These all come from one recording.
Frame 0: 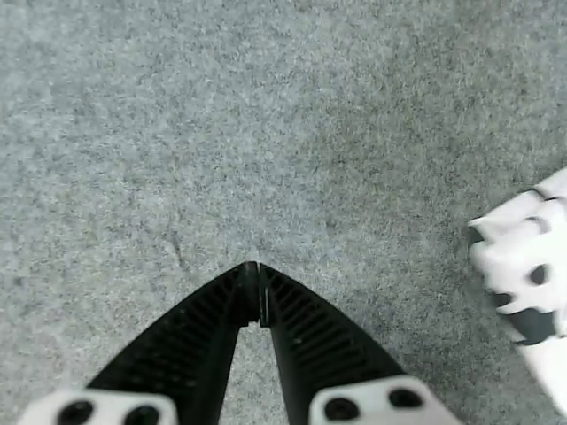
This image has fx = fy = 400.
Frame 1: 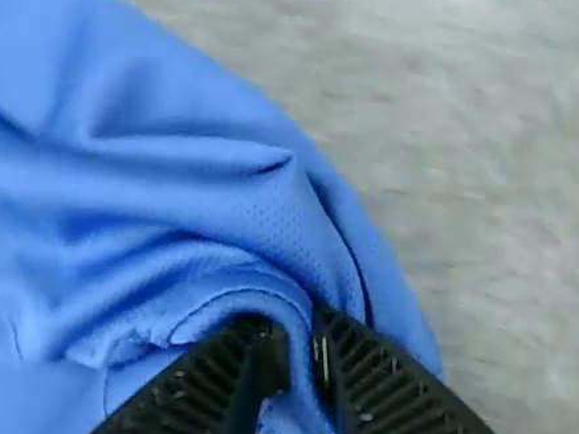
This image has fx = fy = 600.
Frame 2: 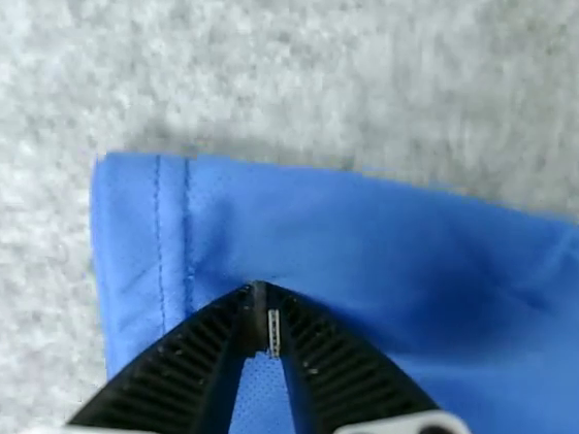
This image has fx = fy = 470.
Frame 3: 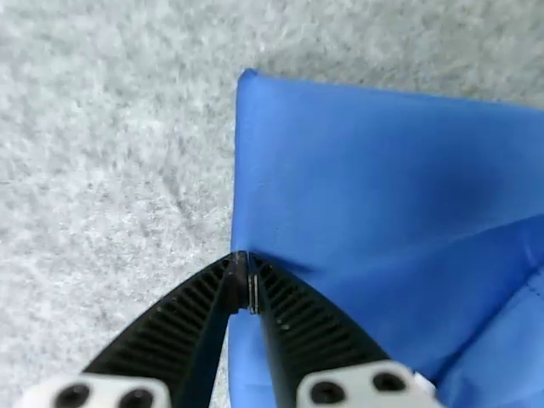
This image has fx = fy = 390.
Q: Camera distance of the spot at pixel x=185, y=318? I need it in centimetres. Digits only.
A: 9.5
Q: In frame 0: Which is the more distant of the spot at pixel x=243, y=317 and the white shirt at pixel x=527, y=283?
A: white shirt at pixel x=527, y=283
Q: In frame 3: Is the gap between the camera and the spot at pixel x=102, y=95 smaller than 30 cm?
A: yes
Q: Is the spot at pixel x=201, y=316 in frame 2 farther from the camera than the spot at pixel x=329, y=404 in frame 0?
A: yes
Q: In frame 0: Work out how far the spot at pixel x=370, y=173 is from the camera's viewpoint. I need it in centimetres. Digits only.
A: 20.0
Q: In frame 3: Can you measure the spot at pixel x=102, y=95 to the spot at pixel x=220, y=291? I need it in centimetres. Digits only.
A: 7.8
